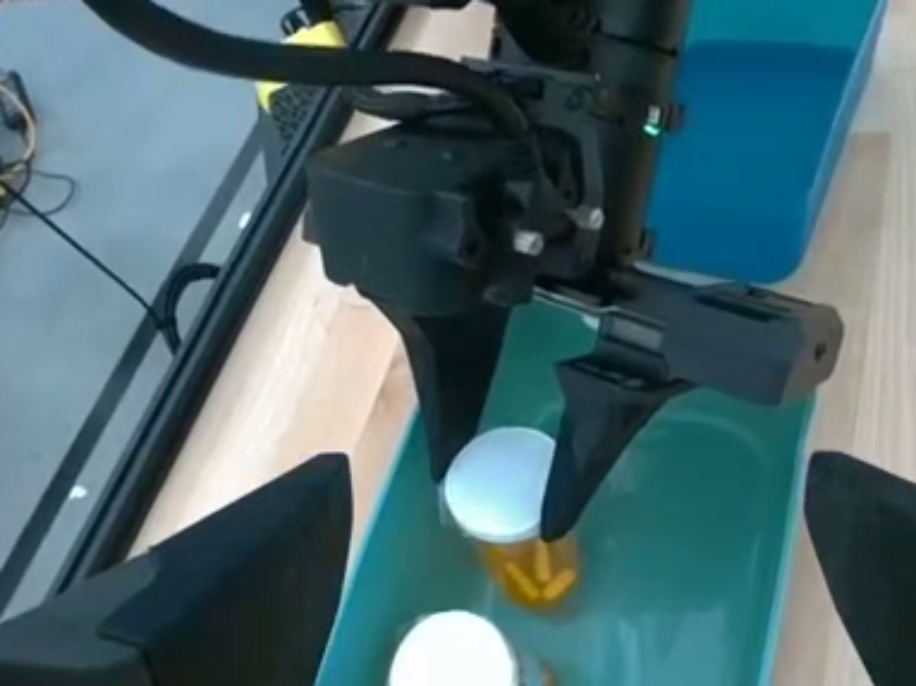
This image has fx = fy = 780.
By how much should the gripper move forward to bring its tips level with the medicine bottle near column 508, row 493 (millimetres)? 138
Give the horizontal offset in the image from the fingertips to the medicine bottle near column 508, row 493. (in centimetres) 1.2 to the left
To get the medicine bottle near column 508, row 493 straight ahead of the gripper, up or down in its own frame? down
